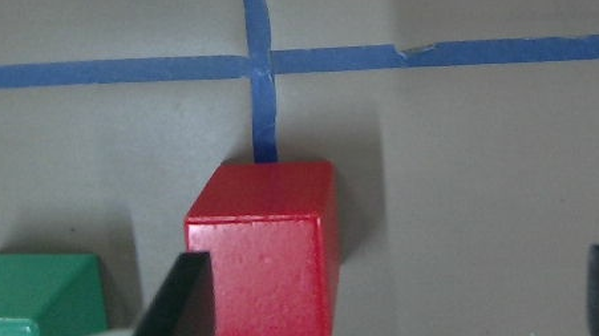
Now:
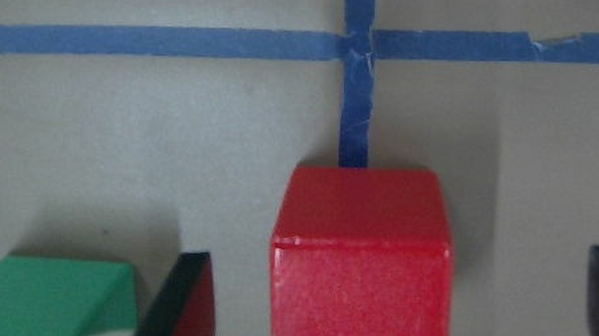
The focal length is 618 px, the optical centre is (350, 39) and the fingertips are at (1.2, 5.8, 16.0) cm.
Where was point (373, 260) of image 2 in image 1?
[264, 230]
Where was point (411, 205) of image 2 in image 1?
[301, 187]
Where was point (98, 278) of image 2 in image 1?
[68, 266]
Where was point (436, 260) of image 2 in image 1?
[311, 227]
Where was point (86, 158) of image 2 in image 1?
[53, 170]
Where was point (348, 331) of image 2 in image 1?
[248, 289]
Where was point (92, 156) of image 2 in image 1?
[57, 168]
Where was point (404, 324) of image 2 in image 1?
[291, 280]
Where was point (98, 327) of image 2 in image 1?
[68, 304]
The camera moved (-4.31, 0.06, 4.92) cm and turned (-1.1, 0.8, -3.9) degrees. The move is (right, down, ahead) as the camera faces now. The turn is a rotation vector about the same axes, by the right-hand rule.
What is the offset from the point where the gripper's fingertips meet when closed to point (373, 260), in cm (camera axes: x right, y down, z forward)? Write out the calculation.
Same point in image 1: (264, 230)
Lens distortion: small
Without the rotation = (264, 230) rotated by (1.1, -0.8, 3.9) degrees = (243, 211)
Parallax in x = 243 − 373 = -130 px
Pixels from centre = 243 − 350 = -107 px
Depth = (focal length × move right − pixels from centre × move ahead) ÷ parallax = (618 × (-4.31) − (-107) × 4.92) ÷ (-130) = (-2663.58 − (-526.44)) ÷ (-130) = -2137.14 ÷ (-130) = 16.4 cm
Right of the camera = (x − centre x) × depth ÷ focal length = (373 − 350) × 16.4 ÷ 618 = 0.6 cm
Down from the camera = (y − centre y) × depth ÷ focal length = (260 − 39) × 16.4 ÷ 618 = 5.9 cm
Offset = (right, down, depth) − fingertips = (0.6, 5.9, 16.4) − (1.2, 5.8, 16.0) = (-0.6, 0.1, 0.4) cm
Between the fingers? yes
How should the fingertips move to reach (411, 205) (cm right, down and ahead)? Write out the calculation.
Same point in image 1: (301, 187)
Lens distortion: small
Without the rotation = (301, 187) rotated by (1.1, -0.8, 3.9) degrees = (283, 171)
Parallax in x = 283 − 411 = -128 px
Pixels from centre = 283 − 350 = -67 px
Depth = (focal length × move right − pixels from centre × move ahead) ÷ parallax = (618 × (-4.31) − (-67) × 4.92) ÷ (-128) = (-2663.58 − (-329.64)) ÷ (-128) = -2333.94 ÷ (-128) = 18.2 cm
Right of the camera = (x − centre x) × depth ÷ focal length = (411 − 350) × 18.2 ÷ 618 = 1.8 cm
Down from the camera = (y − centre y) × depth ÷ focal length = (205 − 39) × 18.2 ÷ 618 = 4.9 cm
Offset = (right, down, depth) − fingertips = (1.8, 4.9, 18.2) − (1.2, 5.8, 16.0) = (0.6, -0.9, 2.2) cm
Between the fingers? no
